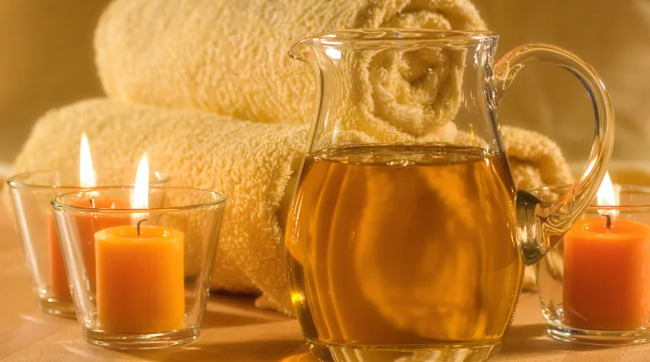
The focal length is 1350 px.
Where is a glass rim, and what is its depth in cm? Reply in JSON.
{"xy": [392, 36], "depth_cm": 51.1}
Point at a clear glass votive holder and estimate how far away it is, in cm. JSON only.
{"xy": [140, 263], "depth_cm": 56.1}
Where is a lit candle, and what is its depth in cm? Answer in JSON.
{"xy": [140, 271], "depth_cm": 56.1}
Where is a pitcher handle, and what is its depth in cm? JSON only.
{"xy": [586, 186], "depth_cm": 52.8}
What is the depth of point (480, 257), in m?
0.504
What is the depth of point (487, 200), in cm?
50.9
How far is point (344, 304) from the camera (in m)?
0.507
